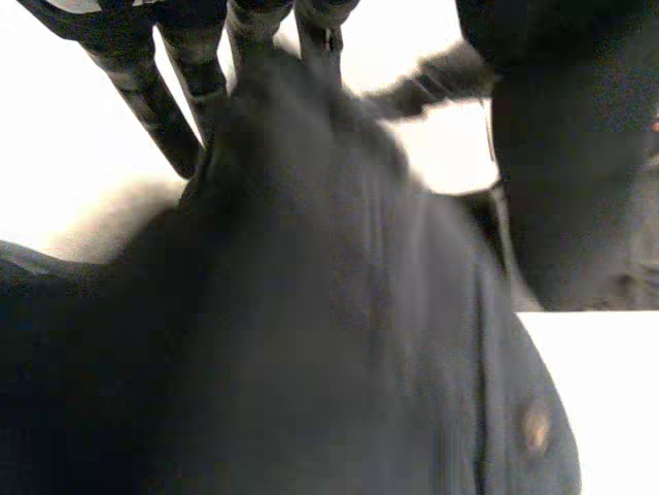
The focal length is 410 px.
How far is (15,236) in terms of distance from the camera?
0.514 m

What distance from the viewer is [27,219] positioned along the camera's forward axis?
525mm

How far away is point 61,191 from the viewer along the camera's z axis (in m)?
0.560

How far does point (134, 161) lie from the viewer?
0.649 metres

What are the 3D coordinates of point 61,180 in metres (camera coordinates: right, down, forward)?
(-0.377, -0.098, 0.561)

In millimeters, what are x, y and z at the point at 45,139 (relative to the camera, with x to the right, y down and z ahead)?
(-392, -153, 552)

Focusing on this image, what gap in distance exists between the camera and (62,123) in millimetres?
570

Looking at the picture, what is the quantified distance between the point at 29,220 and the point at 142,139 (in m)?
0.214

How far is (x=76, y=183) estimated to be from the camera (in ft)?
1.891

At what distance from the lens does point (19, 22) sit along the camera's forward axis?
53.7 centimetres

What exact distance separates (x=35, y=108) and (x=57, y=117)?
0.026 m

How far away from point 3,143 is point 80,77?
15.2 cm

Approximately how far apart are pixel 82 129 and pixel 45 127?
1.90 inches

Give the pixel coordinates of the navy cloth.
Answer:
[310, 341]

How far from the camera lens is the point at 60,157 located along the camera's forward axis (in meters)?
0.563
